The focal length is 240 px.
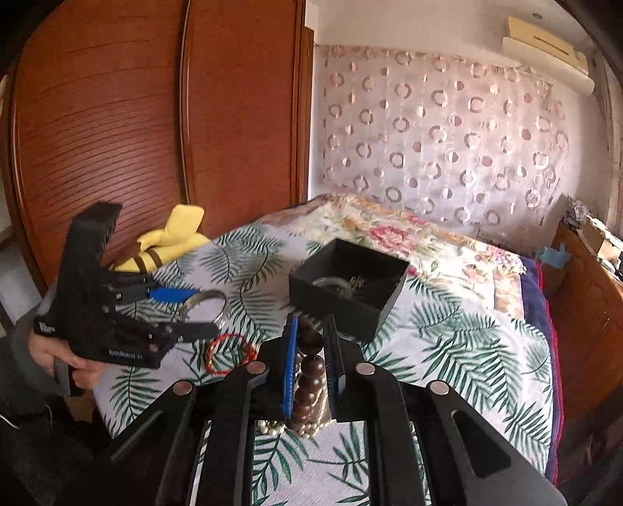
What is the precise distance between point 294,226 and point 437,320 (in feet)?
2.839

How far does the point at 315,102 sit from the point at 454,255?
1922 millimetres

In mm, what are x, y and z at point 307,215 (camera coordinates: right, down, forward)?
(-14, -246, 1221)

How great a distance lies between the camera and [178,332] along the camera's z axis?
16.8 cm

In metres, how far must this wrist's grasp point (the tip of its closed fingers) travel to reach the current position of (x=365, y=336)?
0.167

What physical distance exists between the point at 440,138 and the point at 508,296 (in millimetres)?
1420

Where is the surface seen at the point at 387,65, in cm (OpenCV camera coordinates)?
(66.1, -169.3, 145.2)

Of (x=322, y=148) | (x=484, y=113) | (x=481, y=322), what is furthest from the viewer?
(x=322, y=148)

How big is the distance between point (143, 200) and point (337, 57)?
2.106 metres

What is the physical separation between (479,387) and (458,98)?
2053 millimetres

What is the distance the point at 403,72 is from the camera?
1418 millimetres

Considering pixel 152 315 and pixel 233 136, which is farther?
pixel 233 136

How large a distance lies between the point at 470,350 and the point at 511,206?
6.322ft

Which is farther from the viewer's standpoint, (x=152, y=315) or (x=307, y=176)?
(x=307, y=176)

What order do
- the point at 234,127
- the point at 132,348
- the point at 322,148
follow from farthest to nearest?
the point at 322,148 > the point at 234,127 > the point at 132,348

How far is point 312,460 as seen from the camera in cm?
16.1

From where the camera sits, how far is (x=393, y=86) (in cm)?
154.0

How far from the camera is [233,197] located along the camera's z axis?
1.093m

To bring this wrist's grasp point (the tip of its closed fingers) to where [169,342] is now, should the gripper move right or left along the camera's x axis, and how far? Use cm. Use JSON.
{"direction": "left", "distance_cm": 11.2}

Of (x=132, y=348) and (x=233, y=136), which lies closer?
(x=132, y=348)

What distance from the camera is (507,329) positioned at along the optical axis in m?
0.277

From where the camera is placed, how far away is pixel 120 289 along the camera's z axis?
18.0 cm

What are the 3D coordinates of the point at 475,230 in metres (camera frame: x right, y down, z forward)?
(1.423, -0.281, 1.705)

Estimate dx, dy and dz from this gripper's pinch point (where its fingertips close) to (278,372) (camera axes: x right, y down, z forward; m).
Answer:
(-0.013, 0.004, -0.047)

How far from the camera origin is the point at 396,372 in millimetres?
242

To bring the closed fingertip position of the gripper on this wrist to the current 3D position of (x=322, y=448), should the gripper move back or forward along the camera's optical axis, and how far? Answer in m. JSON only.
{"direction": "forward", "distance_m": 0.042}

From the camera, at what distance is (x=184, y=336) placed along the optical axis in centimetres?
17.3
